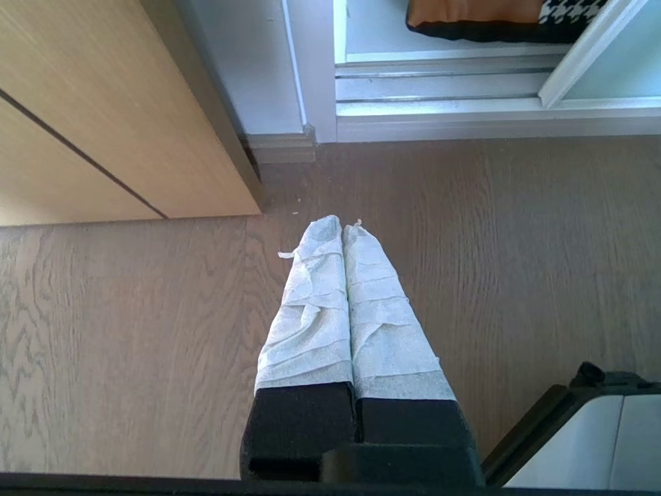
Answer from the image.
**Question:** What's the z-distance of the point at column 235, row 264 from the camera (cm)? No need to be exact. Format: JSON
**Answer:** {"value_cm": 70}

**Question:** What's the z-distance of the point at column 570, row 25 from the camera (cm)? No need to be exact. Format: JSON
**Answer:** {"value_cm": 62}

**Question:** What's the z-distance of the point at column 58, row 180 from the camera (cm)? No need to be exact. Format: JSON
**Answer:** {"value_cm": 53}

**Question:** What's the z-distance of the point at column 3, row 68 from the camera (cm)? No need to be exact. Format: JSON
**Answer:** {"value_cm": 32}

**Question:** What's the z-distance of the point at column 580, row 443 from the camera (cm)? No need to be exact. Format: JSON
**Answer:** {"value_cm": 41}

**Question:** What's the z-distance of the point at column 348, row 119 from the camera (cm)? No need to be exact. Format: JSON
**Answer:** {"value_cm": 69}

